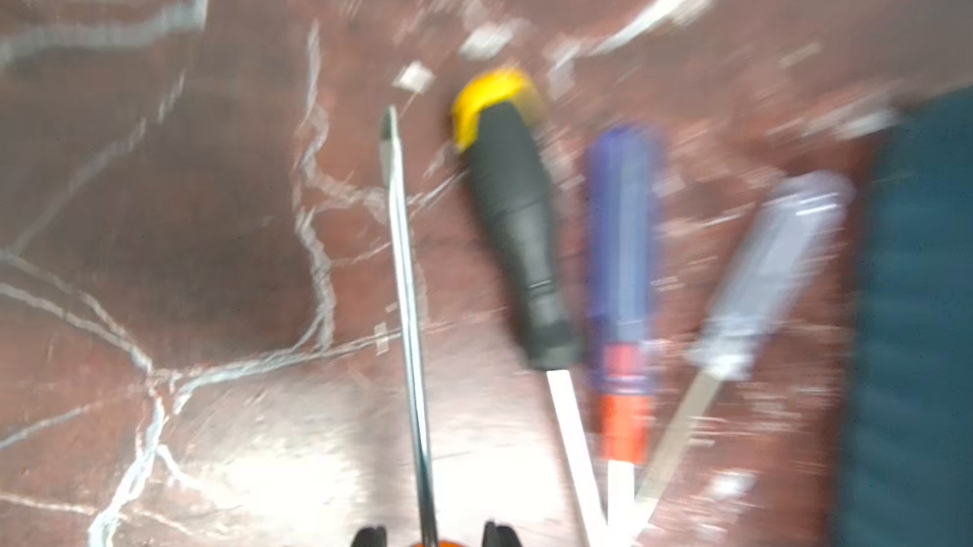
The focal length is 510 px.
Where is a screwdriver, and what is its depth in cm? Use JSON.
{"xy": [625, 154], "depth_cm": 16.4}
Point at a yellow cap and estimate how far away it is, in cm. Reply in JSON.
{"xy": [497, 87], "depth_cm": 14.7}
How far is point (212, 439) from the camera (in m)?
0.160
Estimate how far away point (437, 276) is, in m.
0.169
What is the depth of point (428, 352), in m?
0.171
